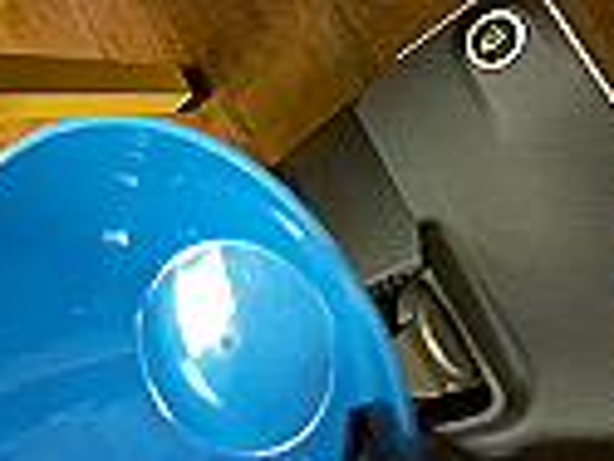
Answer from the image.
Input: Of the blue bowl at (x=154, y=306) and the wooden floor at (x=267, y=61), which is a longer way from the camera?
Output: The wooden floor.
Input: Could you estimate how far point (x=419, y=321) is from the camera? (in cm)
Output: Its depth is about 44.9 centimetres.
Input: distance from camera to point (x=267, y=404)? (in cm)
Output: Roughly 16.8 centimetres.
Input: Which one is more in the foreground, point (x=189, y=208) or point (x=365, y=129)?
Output: Point (x=189, y=208).
Input: How far away from the viewer does point (x=351, y=85) sit? (in cm)
Output: Looks like 84.9 centimetres.
